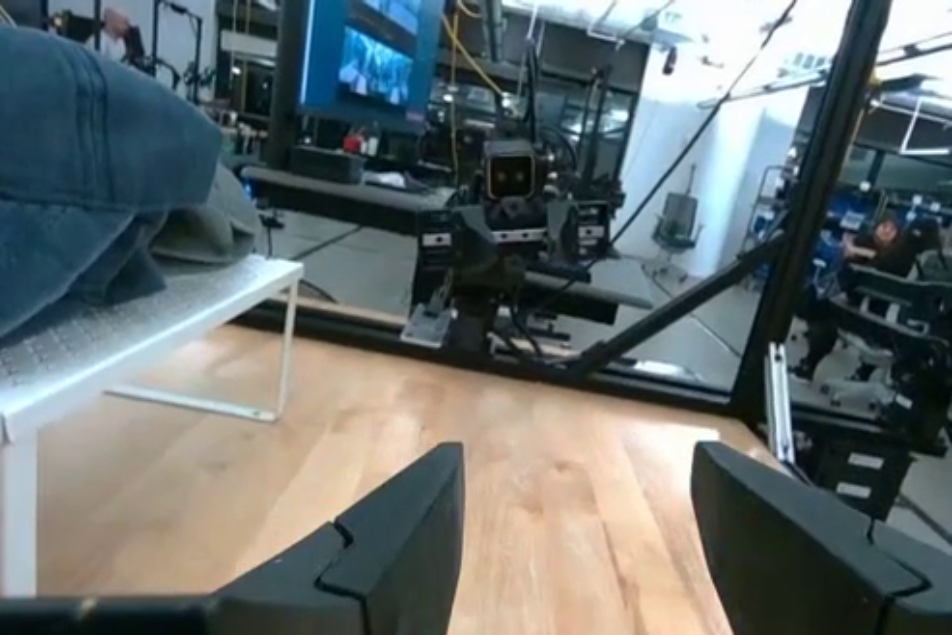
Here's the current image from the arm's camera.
What's the left-right separation from the fingertips to the white perforated stand at (22, 386)? Measure in meters.
Answer:
left: 0.195
What does the arm have to do, in the gripper's frame, to bring its fingertips to the hat at (56, 151)? Measure in meters.
Answer:
left: 0.193, up: 0.047, forward: 0.159
Guess how far the white perforated stand at (22, 386) is from the lens. Measure in meters. Just the number.
Answer:
0.230
